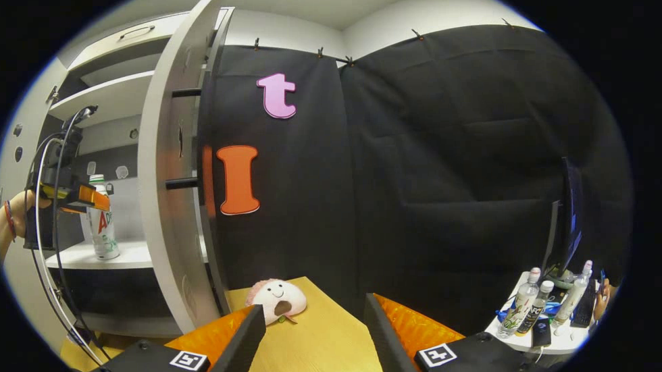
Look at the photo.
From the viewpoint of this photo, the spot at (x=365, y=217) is 115.2 cm away.
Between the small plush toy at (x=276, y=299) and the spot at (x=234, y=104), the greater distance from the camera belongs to the spot at (x=234, y=104).
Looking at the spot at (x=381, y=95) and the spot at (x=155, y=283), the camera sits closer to the spot at (x=155, y=283).
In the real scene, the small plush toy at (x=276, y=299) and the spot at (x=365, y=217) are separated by 69.6 cm, point to point.
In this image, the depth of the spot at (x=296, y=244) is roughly 100.7 cm.
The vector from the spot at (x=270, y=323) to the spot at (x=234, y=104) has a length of 107.3 cm.
